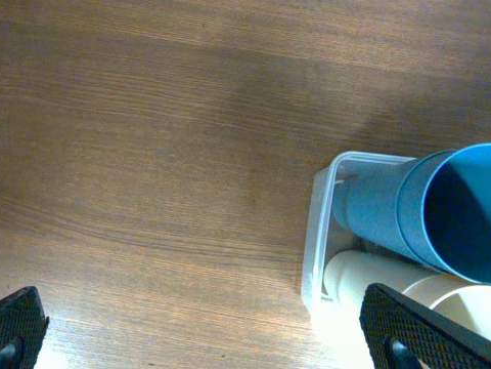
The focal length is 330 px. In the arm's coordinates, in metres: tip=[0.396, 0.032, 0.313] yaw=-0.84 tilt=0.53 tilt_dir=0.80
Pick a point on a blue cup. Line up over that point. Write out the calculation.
Blue cup: pixel (441, 206)
Where the gripper would land: (216, 231)
Error right in the image ≈ 0.204 m
Error up in the image ≈ 0.032 m
Image right, in the arm's axes = (cos(yaw), sin(yaw)) = (cos(-0.84), sin(-0.84)) = (0.667, -0.745)
Image up, in the arm's axes = (-sin(yaw), cos(yaw)) = (0.745, 0.667)
Move = error right × image right + error up × image up = 0.204 × (0.667, -0.745) + 0.032 × (0.745, 0.667) = (0.160, -0.131) m
Target = tip + move = (0.396, 0.032) + (0.160, -0.131) = (0.556, -0.099) m
Length of the move = √(0.160² + (-0.131)²) = 0.207 m
Lined up before moving (within 0.02 m)? 0.207 ≥ 0.02, so no
